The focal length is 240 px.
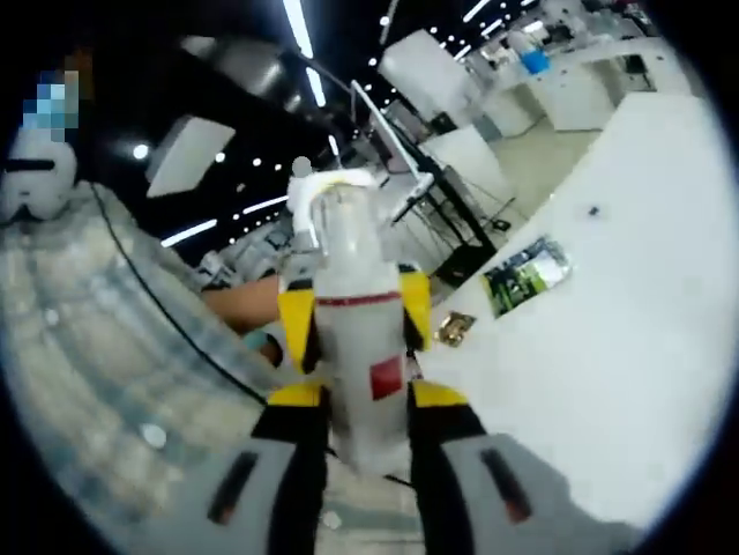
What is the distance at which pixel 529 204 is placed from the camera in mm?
1553

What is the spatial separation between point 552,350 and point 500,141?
3.828 meters

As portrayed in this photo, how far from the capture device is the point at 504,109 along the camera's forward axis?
2.290 meters

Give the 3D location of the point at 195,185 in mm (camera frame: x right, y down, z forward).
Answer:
(-2163, -1112, 2292)

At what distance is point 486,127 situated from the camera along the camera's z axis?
3004 millimetres

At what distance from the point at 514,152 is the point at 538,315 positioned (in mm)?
3032

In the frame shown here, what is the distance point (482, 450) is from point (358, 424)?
0.193 feet

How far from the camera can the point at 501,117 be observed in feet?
7.928

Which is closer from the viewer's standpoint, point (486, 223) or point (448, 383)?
point (448, 383)

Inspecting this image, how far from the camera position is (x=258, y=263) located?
4.946m

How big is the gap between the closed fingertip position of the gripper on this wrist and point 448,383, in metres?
0.227

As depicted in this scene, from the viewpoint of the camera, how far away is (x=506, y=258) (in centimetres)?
38.6

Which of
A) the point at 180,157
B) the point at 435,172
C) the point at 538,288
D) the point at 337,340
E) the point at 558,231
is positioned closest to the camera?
the point at 337,340

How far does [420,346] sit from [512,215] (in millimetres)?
1972

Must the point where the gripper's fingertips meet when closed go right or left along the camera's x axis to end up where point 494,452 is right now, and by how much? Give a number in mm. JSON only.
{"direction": "right", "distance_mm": 21}

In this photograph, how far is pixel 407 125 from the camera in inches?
181.34

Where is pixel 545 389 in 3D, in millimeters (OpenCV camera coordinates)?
(196, 127, 192)

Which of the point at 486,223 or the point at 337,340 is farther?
the point at 486,223

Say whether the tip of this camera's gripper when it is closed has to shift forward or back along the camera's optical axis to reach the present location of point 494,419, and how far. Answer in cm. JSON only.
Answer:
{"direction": "forward", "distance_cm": 8.7}

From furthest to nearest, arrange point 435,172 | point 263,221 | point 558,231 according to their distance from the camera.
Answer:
point 263,221 > point 435,172 > point 558,231

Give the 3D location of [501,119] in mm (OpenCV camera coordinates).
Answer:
(1826, -2136, 2448)

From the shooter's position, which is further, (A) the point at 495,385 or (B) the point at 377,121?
(B) the point at 377,121

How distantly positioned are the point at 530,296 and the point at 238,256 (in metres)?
5.573

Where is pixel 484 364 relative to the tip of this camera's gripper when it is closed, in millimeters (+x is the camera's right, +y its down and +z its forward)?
(144, 66, 156)

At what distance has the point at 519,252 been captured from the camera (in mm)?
369

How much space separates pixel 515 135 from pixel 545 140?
71.6 centimetres

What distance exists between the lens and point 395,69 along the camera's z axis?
319.9 cm
